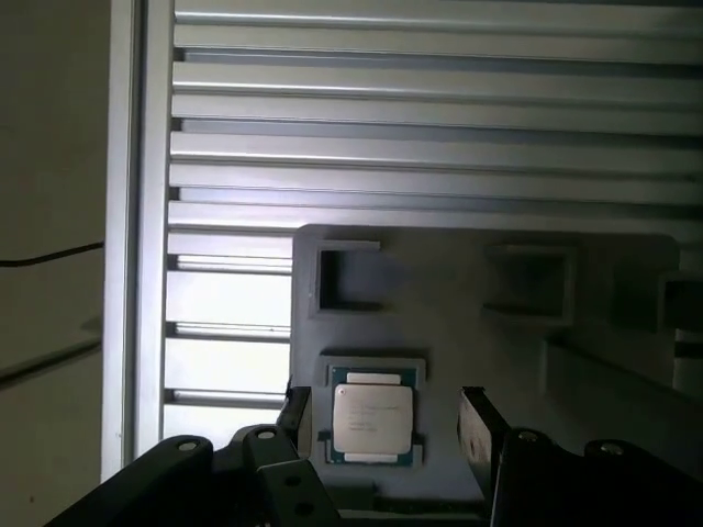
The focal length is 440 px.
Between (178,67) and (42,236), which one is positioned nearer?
(178,67)

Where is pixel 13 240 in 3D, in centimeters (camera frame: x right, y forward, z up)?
(-85.9, 108.8, 7.1)

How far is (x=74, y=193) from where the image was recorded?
1.083 metres

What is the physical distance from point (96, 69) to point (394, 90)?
3.701 feet

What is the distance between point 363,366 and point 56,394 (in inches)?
46.60

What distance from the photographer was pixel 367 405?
23.1cm

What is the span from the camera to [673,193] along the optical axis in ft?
0.806

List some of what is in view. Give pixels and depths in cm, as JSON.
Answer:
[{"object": "tabletop", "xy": [438, 111], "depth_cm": 24.7}, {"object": "cpu", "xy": [374, 415], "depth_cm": 23.1}, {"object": "grey tray", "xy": [461, 296], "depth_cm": 24.3}]

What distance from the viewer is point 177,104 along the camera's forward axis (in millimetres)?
249

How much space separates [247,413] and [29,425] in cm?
119.0

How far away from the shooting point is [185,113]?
0.249 metres

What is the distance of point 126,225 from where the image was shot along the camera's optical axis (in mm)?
251

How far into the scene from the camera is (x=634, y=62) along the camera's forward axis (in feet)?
0.800

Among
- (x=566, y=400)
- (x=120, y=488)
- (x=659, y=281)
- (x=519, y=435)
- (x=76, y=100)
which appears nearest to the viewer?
(x=120, y=488)

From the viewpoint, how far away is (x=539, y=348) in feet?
0.800

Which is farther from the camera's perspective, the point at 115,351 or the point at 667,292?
the point at 115,351

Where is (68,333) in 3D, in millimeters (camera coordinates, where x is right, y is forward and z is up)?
(-721, 1092, -164)

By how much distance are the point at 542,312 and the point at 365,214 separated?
10.9 cm
